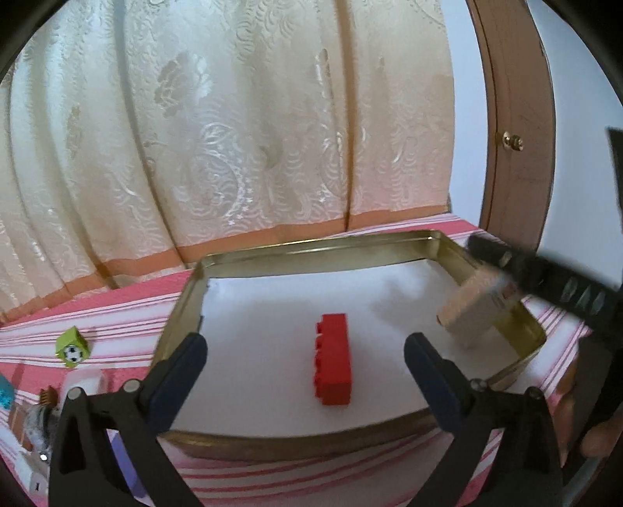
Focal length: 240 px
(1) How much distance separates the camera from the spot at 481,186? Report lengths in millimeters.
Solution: Maybe 523mm.
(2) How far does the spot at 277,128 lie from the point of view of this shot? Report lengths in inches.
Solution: I'd estimate 11.2in.
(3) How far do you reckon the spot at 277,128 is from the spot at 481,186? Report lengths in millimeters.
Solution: They're about 601mm apart.
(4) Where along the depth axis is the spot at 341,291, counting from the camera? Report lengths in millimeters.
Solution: 252mm from the camera.
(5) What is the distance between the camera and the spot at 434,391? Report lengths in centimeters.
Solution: About 7.0cm from the camera.
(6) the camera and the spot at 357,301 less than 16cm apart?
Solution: no
